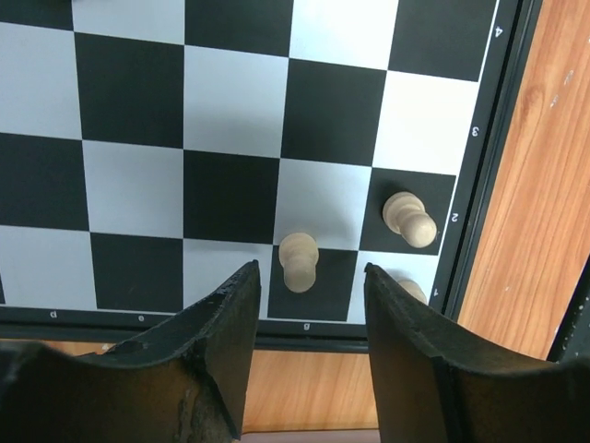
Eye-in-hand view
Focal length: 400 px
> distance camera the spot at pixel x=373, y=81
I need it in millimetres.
Close to 143 millimetres.
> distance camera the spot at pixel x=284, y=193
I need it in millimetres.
Close to 156 millimetres.
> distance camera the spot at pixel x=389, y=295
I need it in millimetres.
Close to 108 millimetres.
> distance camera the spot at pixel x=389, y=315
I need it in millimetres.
Close to 100 millimetres.
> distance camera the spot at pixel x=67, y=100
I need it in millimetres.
Close to 142 millimetres.
